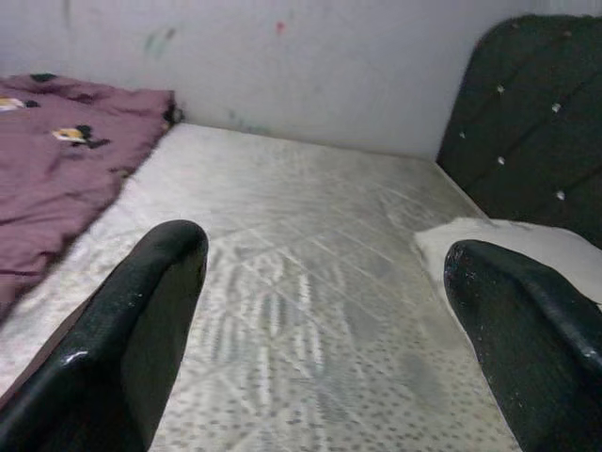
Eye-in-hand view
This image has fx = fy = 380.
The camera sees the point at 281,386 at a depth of 53.5 cm.
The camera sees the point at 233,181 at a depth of 109.9 cm.
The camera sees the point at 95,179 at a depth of 91.2 cm.
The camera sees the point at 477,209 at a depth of 121.3 cm.
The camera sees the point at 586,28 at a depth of 92.9 cm.
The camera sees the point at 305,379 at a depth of 55.3 cm.
